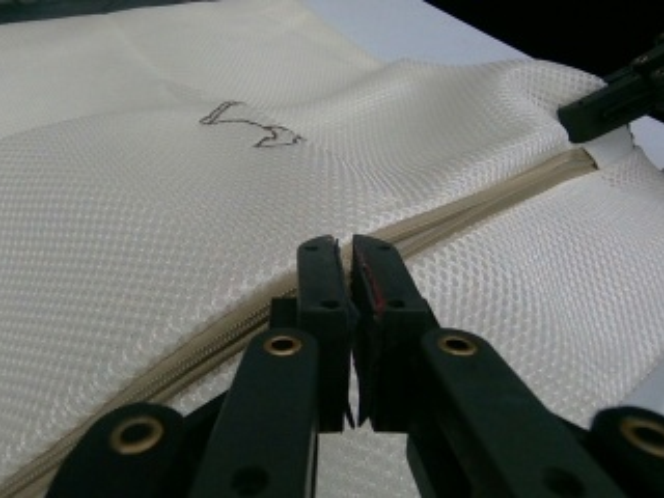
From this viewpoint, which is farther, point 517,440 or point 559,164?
point 559,164

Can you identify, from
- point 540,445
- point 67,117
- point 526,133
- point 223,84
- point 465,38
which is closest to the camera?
point 540,445

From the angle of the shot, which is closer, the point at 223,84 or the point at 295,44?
the point at 223,84

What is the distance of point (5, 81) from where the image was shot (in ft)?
0.984

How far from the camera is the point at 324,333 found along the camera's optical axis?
3.14 inches

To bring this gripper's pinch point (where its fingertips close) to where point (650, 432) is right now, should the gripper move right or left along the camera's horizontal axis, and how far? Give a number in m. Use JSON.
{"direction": "right", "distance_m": 0.040}

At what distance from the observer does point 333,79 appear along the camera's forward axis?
0.393 metres

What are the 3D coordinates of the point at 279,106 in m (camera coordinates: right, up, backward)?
(-0.041, 0.109, -0.344)

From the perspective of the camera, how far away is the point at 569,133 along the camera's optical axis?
0.876ft

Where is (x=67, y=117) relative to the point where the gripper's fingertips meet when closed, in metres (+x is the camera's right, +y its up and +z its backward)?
(-0.180, 0.097, -0.176)

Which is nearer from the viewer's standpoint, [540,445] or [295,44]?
[540,445]

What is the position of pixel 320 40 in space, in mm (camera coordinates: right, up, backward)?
(-12, 202, -436)

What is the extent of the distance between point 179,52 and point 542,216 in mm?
313

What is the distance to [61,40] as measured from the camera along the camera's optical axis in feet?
1.139

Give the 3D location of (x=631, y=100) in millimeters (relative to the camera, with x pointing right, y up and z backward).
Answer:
(167, 83, -263)

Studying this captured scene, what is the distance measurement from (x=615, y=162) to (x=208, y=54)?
1.025ft

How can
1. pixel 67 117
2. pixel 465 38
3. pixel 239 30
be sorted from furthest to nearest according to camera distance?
pixel 465 38 → pixel 239 30 → pixel 67 117

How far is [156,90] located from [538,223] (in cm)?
27.7

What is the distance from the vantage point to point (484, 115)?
0.270 m

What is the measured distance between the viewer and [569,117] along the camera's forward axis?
267 mm

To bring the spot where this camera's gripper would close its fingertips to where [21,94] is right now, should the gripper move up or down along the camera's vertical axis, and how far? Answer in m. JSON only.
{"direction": "up", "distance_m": 0.115}

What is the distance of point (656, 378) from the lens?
0.866 feet

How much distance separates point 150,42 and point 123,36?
2.4 cm

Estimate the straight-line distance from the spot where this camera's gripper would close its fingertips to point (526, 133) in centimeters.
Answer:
18.3

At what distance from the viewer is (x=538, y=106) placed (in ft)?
0.906

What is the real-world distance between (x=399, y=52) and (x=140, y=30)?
0.814 feet

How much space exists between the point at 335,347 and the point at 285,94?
1.052 ft
